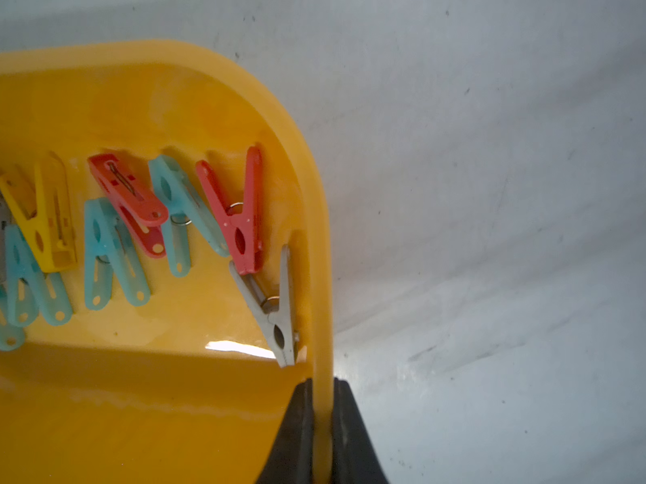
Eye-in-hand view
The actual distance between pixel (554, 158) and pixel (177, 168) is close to 18 cm.
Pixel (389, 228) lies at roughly 14 cm from the camera.
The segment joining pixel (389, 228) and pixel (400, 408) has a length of 10 cm.
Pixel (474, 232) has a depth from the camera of 14 cm.
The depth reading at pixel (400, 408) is 15 cm.
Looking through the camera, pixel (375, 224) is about 14 cm away.
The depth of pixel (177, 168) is 13 cm.
